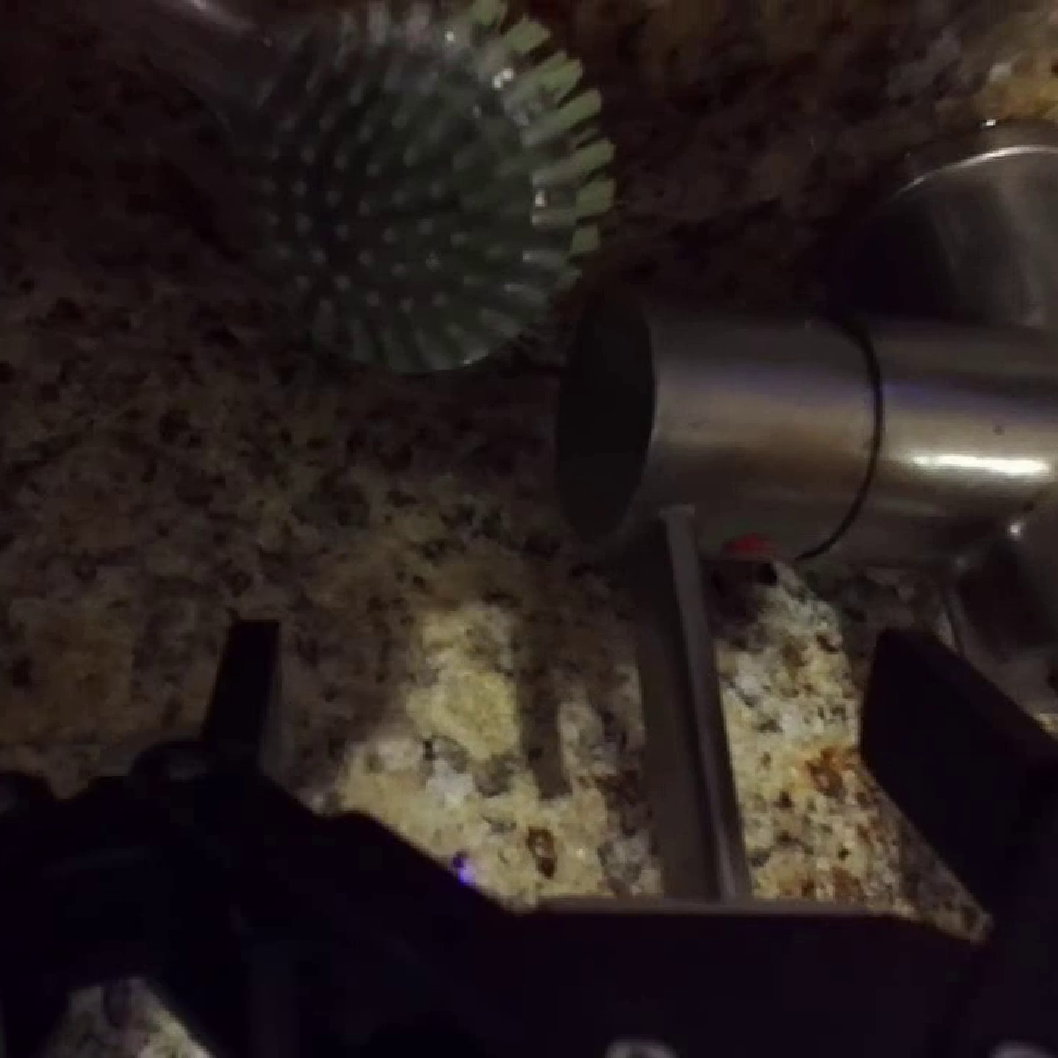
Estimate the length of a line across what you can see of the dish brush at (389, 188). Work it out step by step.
True span: about 6.4 cm
Edges: (252, 216), (611, 145)
Span in the image = sqrt((611 - 252)^2 + (216 - 145)^2) = 366 px
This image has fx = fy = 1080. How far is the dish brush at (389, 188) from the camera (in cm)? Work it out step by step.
Distance = focal length * true span / span in the image = 1080 * 6.4 / 366 = 18.9 cm
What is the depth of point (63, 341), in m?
0.233
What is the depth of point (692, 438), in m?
0.174
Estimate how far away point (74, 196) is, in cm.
22.3
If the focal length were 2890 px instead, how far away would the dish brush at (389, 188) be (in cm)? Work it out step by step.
Distance = focal length * true span / span in the image = 2890 * 6.4 / 366 = 50.5 cm
